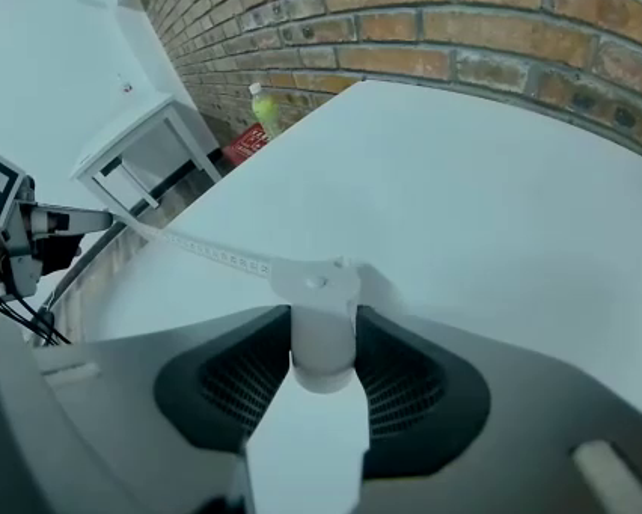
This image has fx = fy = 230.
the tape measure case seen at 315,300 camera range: 11.1 cm.
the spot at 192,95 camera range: 118.7 cm.
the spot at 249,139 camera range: 74.4 cm.
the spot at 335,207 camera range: 21.6 cm.
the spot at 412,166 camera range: 21.4 cm.
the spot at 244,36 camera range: 44.4 cm.
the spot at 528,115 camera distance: 19.7 cm.
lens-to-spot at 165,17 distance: 60.6 cm.
